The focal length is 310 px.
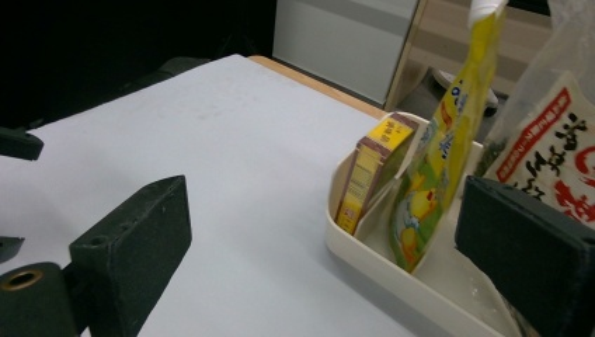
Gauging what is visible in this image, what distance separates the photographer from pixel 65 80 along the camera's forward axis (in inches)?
47.14

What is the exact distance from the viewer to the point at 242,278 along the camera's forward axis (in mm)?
265

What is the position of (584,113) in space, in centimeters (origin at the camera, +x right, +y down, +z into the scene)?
(14.7, -2.8, 15.5)

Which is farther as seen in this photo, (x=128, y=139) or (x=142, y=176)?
(x=128, y=139)

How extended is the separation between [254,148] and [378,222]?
0.177 metres

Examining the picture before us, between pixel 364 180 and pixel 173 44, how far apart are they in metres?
1.513

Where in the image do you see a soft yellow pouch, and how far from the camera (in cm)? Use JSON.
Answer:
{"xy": [428, 190], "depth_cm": 23.0}

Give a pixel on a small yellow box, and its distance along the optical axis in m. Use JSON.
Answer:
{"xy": [372, 172], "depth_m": 0.219}

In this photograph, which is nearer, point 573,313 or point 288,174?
point 573,313

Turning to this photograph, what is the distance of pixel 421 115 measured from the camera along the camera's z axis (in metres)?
1.616

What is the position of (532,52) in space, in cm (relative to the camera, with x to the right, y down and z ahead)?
(86.4, -42.3, 110.7)

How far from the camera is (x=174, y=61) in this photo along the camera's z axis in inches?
60.43

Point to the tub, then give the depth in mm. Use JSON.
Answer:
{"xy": [365, 270], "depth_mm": 265}

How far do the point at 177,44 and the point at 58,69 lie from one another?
514mm

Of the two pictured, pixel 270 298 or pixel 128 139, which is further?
pixel 128 139

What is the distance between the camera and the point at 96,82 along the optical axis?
50.88 inches

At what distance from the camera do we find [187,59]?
1585mm

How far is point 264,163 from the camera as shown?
0.372 metres

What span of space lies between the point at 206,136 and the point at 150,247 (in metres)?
0.343

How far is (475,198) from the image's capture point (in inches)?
3.36
